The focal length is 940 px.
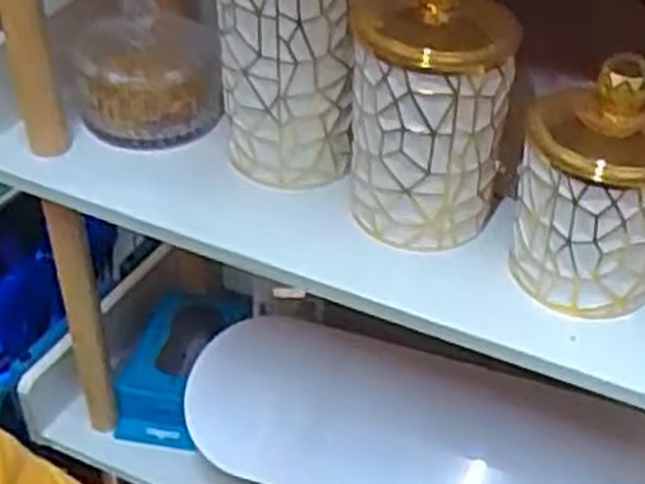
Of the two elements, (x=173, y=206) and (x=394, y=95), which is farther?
(x=173, y=206)

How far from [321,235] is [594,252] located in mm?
193

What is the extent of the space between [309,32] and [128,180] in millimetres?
185

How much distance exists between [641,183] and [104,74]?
404 millimetres

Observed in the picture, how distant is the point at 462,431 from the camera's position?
0.831 metres

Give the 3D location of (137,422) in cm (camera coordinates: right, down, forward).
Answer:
(-16.8, 16.7, 91.3)

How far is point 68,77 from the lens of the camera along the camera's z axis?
0.729 metres

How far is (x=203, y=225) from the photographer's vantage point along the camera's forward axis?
2.163 ft

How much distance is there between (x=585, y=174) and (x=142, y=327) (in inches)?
21.87

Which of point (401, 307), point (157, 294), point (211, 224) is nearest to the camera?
point (401, 307)

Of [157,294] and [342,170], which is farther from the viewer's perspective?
[157,294]

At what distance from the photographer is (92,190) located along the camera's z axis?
684mm

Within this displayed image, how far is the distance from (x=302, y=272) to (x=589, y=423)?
1.030 ft

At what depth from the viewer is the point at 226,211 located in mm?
676

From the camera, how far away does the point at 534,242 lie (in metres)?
0.578

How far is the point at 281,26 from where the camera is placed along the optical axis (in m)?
0.614

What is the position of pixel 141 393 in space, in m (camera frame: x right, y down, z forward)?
(-0.165, 0.141, 0.912)

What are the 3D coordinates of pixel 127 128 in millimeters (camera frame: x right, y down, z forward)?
(-143, -86, 731)

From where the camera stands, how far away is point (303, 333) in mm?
855

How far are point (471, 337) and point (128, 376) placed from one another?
446mm

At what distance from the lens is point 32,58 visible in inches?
28.00

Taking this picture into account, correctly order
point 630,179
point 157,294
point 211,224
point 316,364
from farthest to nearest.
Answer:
1. point 157,294
2. point 316,364
3. point 211,224
4. point 630,179

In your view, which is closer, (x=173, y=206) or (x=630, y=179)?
(x=630, y=179)
